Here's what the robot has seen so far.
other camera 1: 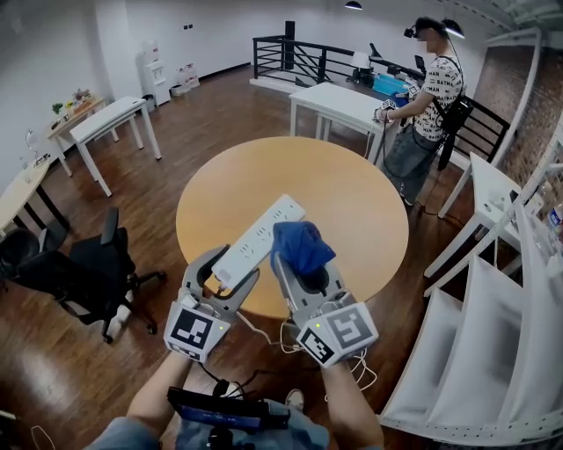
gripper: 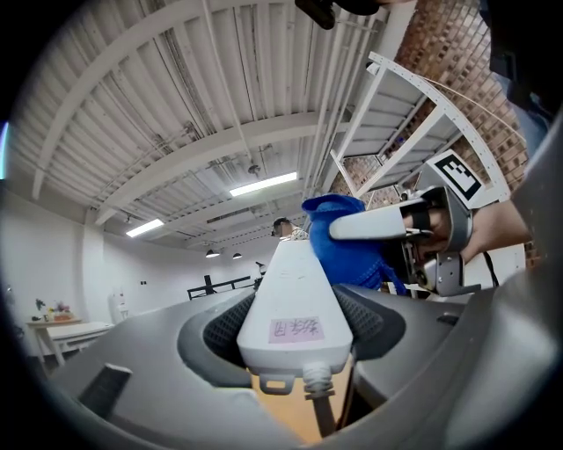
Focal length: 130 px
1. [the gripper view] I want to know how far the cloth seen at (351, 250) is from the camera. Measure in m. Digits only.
0.12
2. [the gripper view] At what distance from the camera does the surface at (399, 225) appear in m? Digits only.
0.09
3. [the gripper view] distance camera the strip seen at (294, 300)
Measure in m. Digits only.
0.09
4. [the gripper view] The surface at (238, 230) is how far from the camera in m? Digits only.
4.23
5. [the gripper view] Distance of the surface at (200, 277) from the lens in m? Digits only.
4.11
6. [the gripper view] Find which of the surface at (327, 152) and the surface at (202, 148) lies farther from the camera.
surface at (327, 152)
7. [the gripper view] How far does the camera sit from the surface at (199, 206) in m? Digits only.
2.93
